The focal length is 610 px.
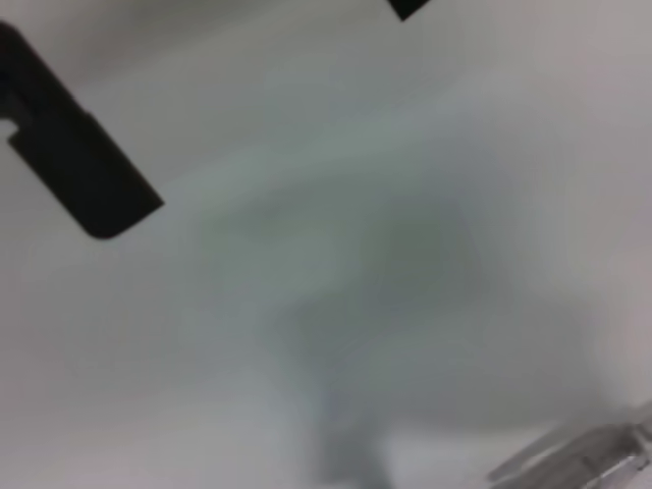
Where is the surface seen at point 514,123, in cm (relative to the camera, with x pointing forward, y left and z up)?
(18.9, -5.5, 3.7)

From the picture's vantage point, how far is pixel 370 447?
0.634 feet

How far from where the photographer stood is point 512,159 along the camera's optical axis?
0.620 feet

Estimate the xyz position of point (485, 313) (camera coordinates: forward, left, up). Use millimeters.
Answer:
(191, -47, -21)

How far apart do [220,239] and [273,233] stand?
1.7 cm

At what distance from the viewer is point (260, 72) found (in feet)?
0.62

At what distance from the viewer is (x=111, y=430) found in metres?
0.20

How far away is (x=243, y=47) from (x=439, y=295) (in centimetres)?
9.7

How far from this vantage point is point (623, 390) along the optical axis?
0.19 m

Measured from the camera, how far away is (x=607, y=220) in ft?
0.62

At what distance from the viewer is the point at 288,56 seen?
0.19m

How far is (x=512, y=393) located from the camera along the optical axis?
7.54 inches

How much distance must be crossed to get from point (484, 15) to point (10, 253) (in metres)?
0.16

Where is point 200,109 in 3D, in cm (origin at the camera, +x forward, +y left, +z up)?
(19.1, 4.1, 4.2)

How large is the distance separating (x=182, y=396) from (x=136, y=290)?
0.04 m

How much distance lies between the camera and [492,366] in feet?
0.63
